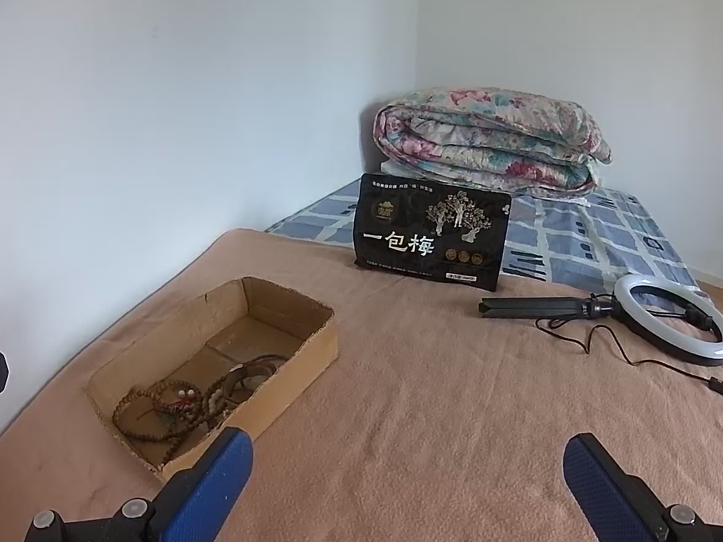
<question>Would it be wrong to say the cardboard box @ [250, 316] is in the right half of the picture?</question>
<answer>yes</answer>
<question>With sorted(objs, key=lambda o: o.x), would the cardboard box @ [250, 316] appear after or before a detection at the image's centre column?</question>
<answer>before</answer>
